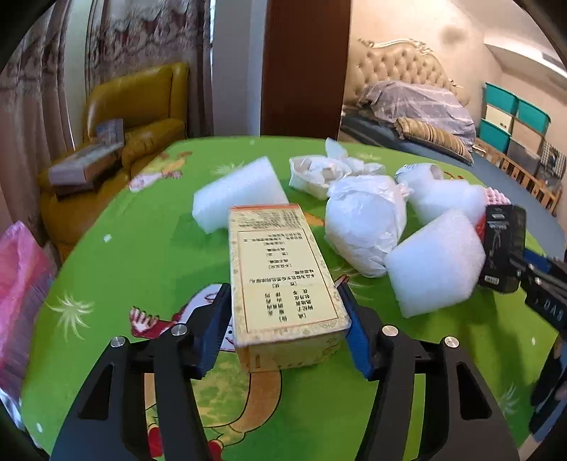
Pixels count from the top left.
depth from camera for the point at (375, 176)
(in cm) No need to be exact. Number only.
17

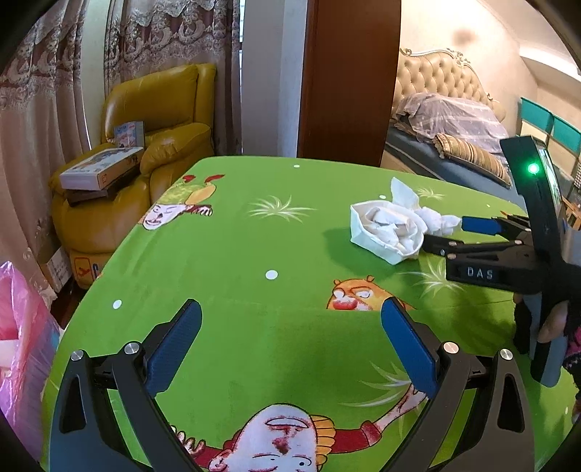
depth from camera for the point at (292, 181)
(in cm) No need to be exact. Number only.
32

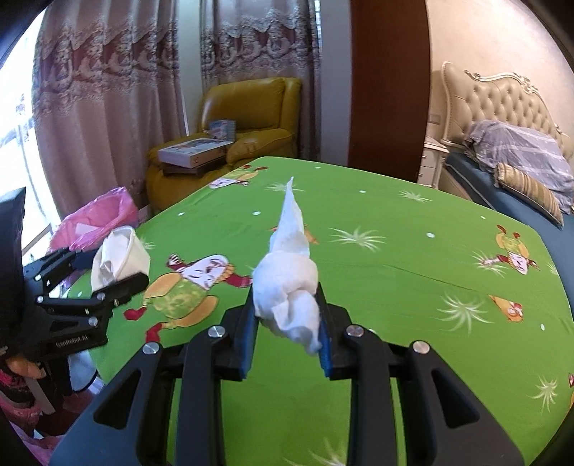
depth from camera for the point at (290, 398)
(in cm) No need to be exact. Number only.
14

